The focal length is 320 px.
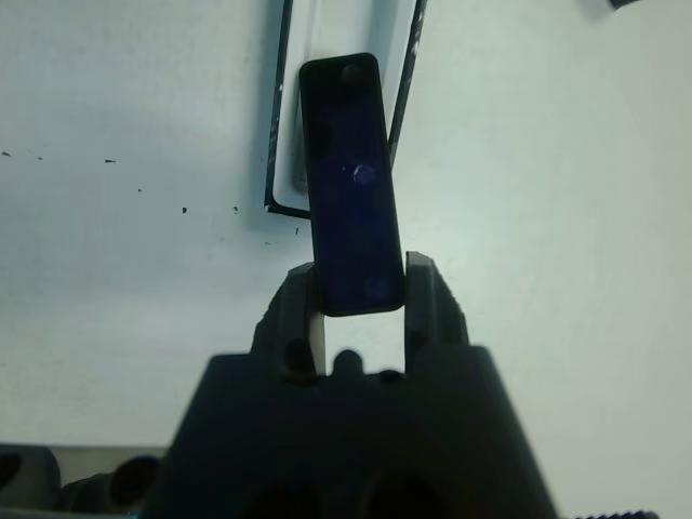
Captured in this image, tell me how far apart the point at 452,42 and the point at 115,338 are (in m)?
0.228

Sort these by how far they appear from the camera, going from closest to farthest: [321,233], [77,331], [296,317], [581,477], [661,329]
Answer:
1. [296,317]
2. [321,233]
3. [77,331]
4. [661,329]
5. [581,477]

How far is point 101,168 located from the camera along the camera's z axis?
0.454ft

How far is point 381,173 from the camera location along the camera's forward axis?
0.110 m

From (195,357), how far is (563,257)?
0.803ft

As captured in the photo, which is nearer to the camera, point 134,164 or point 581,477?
point 134,164

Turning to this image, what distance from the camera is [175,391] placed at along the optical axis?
0.183 m

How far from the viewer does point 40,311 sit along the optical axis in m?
0.151

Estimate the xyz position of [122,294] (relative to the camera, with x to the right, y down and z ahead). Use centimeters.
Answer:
(-11.6, 0.8, 15.8)

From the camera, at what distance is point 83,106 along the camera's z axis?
0.129m

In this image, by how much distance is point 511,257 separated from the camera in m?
0.211

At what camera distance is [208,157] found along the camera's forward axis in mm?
148

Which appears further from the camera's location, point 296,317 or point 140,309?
point 140,309

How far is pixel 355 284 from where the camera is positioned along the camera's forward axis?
10.9cm

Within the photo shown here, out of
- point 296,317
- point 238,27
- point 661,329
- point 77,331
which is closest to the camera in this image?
point 296,317

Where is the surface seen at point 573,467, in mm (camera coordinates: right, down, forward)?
(213, 187, 311)

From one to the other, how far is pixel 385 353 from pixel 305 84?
157 mm

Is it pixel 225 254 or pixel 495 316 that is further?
pixel 495 316

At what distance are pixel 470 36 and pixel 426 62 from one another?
2.7 centimetres

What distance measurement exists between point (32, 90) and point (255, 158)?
3.52 inches

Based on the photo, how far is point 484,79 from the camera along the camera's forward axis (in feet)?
0.554

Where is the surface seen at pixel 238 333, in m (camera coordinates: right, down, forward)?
(-0.067, 0.032, 0.180)

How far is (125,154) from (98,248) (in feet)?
0.150
